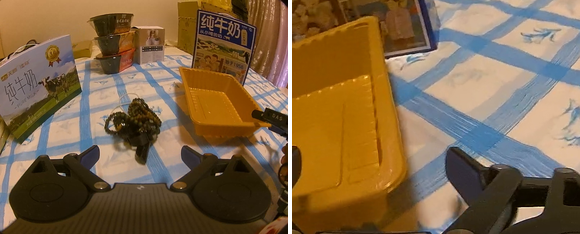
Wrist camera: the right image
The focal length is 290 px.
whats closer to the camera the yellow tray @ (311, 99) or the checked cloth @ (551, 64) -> The checked cloth.
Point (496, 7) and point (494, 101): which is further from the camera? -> Point (496, 7).
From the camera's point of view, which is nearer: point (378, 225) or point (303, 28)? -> Point (378, 225).
